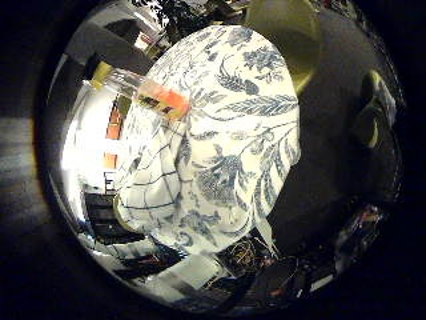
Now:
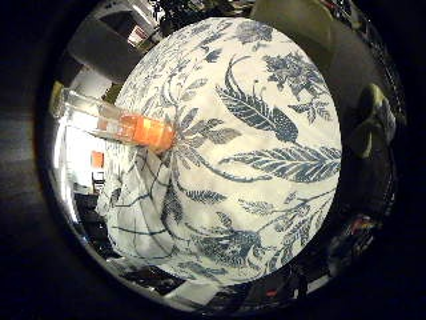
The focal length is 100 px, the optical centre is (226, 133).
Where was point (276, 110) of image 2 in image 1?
[247, 80]
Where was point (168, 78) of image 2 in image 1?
[183, 73]
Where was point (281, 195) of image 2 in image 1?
[251, 125]
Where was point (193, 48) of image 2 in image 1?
[199, 52]
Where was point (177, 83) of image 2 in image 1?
[190, 76]
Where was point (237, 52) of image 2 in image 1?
[228, 52]
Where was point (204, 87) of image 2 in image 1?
[207, 76]
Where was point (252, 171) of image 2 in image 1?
[233, 113]
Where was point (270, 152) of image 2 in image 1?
[243, 102]
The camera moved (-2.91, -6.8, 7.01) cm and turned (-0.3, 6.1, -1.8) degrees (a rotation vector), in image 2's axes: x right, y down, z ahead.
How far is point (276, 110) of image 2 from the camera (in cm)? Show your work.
Same point in image 1: (247, 80)
Lens distortion: small
Without the rotation = (247, 80) rotated by (0.3, -6.1, 1.8) degrees = (238, 81)
Shift in x = 238 - 276 = -38 px
Pixels from centre = 238 - 226 = 12 px
Depth = (focal length * move right - pixels from centre * move ahead) / shift = (100 * (-2.91) - 12 * 7.01) / (-38) = (-291 - 84.12) / (-38) = -375.12 / (-38) = 9.9 cm
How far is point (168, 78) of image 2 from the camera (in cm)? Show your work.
Same point in image 1: (183, 73)
Lens distortion: too large to triangulate
Depth by eye ≈ 17.6 cm
